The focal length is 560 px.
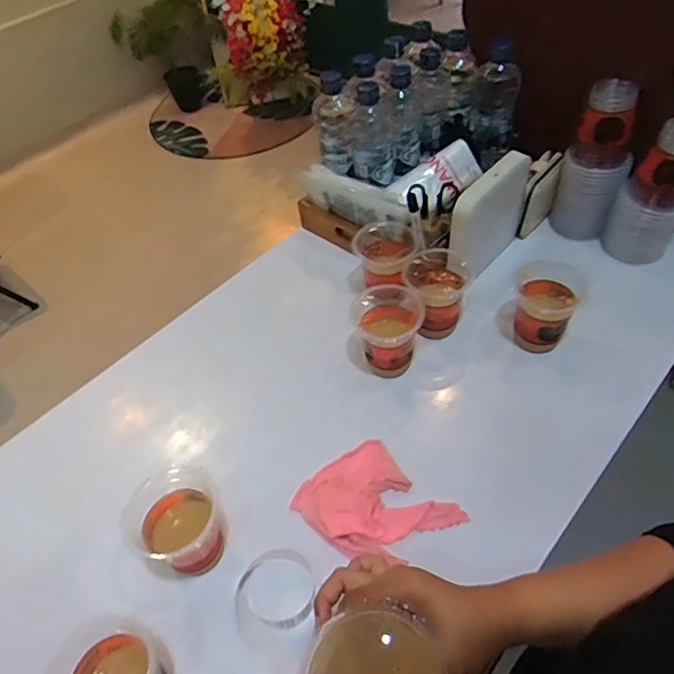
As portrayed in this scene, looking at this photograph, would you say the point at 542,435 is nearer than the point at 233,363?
Yes

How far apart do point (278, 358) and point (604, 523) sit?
1.369 m

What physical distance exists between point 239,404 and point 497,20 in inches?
33.37

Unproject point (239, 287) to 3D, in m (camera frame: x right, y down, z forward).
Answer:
(-0.150, -0.075, 0.863)

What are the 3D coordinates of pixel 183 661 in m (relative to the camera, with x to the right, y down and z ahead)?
(-0.149, 0.316, 0.548)

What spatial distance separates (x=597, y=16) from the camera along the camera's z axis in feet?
3.188

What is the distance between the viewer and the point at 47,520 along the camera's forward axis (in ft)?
2.173

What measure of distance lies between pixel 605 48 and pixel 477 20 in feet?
0.829

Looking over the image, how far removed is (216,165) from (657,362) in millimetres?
2305

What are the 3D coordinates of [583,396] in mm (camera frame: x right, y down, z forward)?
(305, 74, 697)

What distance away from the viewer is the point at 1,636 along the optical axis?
1.882ft

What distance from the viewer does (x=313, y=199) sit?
93.6 cm

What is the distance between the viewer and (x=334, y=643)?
0.358 metres

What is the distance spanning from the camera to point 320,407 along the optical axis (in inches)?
29.26

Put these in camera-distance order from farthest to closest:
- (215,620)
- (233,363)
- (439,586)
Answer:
(233,363) → (215,620) → (439,586)

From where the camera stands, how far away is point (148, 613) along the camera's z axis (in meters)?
0.581

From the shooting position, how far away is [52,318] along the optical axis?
7.422 feet

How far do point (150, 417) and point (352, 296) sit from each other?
333mm

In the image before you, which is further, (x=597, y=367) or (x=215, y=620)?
(x=597, y=367)

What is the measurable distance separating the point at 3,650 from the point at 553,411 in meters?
0.655

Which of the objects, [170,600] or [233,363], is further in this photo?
[233,363]

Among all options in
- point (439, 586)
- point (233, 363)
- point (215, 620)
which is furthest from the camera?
point (233, 363)

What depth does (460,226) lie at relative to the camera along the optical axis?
32.25 inches
